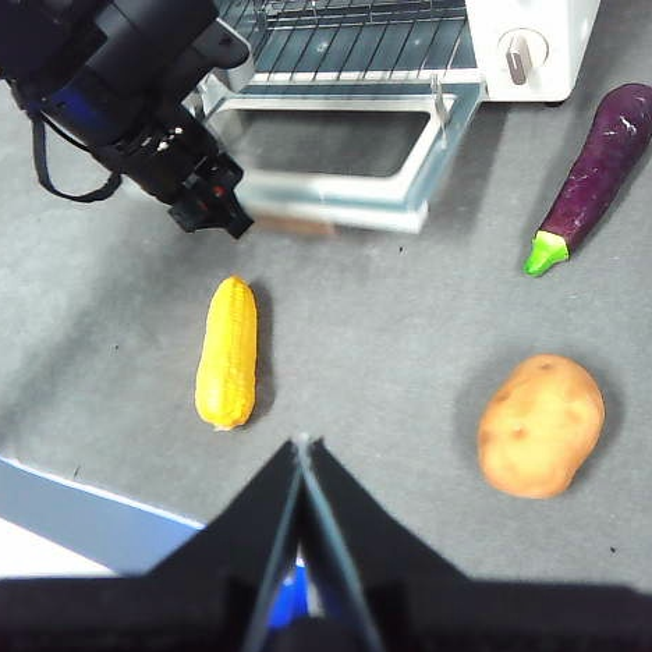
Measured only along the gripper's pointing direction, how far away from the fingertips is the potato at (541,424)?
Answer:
0.204 m
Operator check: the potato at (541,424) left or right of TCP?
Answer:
Right
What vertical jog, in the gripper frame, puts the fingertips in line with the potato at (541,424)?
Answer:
Down by 0.109 m
